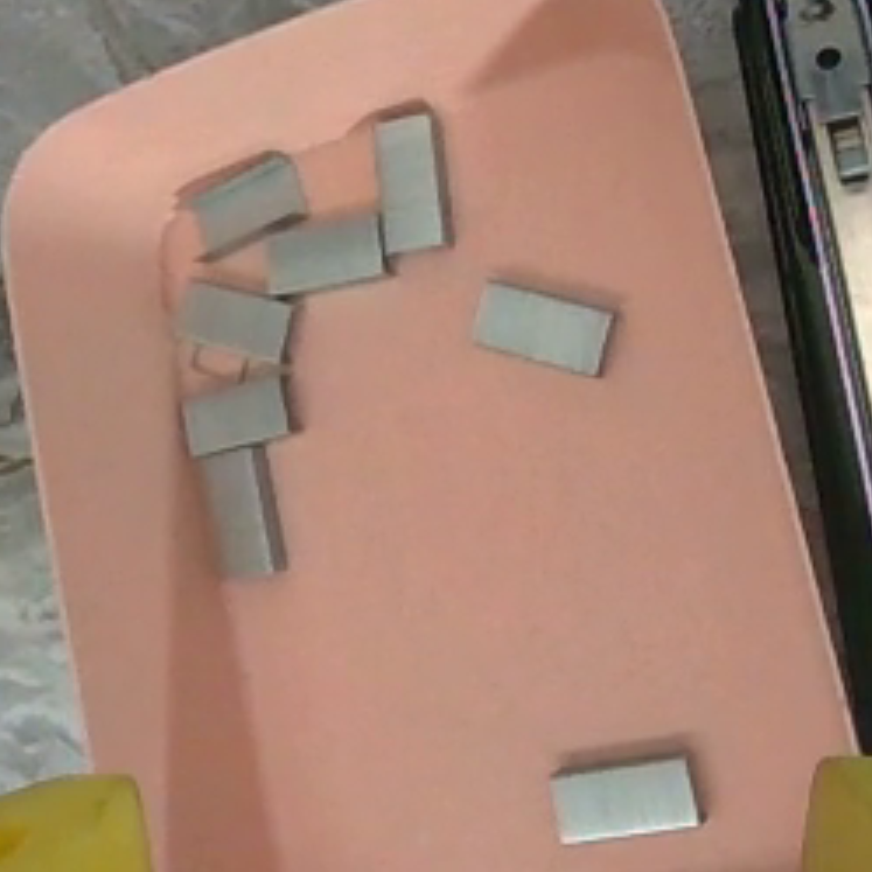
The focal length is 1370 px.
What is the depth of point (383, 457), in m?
0.27
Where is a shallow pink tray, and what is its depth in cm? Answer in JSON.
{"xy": [548, 565], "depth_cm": 25.5}
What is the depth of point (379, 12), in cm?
23.4
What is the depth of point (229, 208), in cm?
28.3
